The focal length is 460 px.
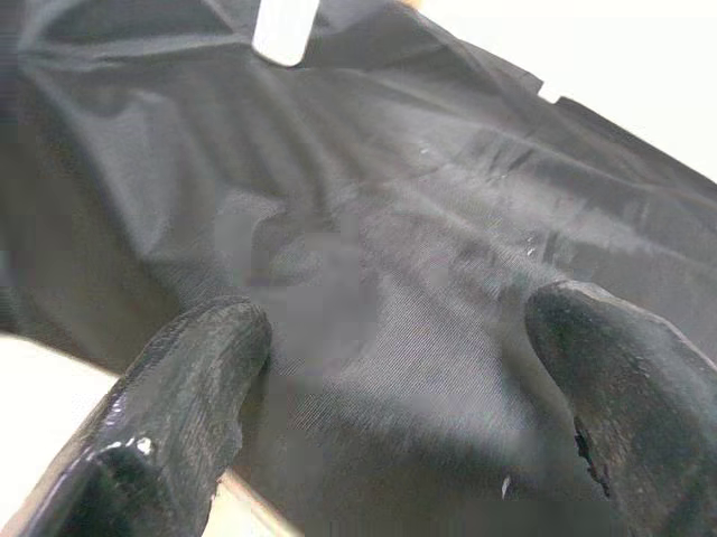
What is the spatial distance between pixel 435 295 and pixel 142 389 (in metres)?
0.08

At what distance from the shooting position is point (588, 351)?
3.16 inches

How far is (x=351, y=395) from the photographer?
9.8 centimetres

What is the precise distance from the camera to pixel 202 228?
125 mm

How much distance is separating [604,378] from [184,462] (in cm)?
6.7

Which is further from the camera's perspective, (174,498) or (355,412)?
(355,412)

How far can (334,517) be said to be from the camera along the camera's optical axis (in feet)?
0.30

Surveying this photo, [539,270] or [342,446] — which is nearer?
[342,446]

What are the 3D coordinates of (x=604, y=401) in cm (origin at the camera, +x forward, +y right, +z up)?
(7.5, 4.0, -2.3)

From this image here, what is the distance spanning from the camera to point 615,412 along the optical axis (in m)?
0.07

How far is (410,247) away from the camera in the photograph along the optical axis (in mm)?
134

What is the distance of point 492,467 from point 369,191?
0.09 m

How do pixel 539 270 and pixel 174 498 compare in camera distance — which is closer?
pixel 174 498

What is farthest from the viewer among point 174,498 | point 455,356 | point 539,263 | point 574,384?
point 539,263

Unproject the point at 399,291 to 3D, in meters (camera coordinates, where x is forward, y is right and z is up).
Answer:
(0.121, 0.011, -0.008)

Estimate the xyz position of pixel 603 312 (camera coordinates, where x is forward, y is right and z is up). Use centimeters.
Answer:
(7.8, 4.2, -0.9)

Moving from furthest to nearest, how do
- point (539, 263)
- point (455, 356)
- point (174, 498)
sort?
point (539, 263) → point (455, 356) → point (174, 498)

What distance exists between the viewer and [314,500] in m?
0.09

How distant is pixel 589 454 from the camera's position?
0.252 ft

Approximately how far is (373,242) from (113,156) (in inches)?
3.04

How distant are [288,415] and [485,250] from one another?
0.252 ft

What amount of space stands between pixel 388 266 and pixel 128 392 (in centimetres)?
7.9

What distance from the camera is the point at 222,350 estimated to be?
0.247 feet
